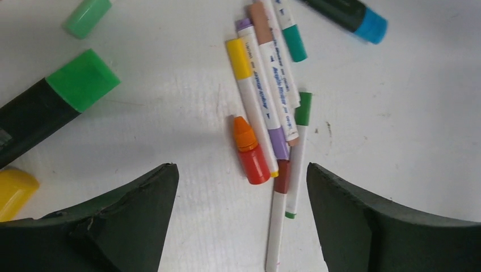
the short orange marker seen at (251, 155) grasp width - 1.9 cm.
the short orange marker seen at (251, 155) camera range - 20.0 cm.
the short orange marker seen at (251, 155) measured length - 5.9 cm.
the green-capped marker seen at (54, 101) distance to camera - 14.1 cm.
